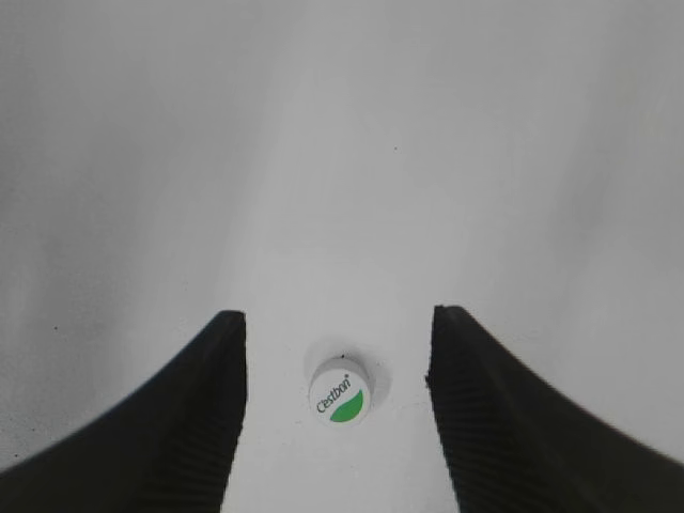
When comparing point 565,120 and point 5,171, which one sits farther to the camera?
point 5,171

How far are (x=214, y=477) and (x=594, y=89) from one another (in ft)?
0.750

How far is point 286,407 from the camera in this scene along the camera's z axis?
0.270 metres

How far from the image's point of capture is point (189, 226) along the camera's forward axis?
263 mm

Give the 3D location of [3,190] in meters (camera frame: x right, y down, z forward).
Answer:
(-0.173, -0.023, 0.268)

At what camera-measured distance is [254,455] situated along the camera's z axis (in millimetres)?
274

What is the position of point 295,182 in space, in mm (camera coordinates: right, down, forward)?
(-24, -27, 257)

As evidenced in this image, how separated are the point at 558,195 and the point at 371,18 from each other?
12.0 centimetres

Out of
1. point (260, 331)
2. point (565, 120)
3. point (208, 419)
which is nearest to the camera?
point (208, 419)

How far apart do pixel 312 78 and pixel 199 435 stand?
0.647ft

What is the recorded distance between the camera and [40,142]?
0.866 feet

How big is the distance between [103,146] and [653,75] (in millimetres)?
261

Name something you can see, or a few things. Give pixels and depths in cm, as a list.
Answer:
- cap (340, 394): 25.4 cm

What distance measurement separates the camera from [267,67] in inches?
9.90

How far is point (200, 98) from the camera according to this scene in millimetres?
256

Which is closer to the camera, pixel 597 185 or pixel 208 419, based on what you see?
pixel 208 419

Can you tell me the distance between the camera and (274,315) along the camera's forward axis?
0.870 ft

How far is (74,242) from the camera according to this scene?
0.269 metres
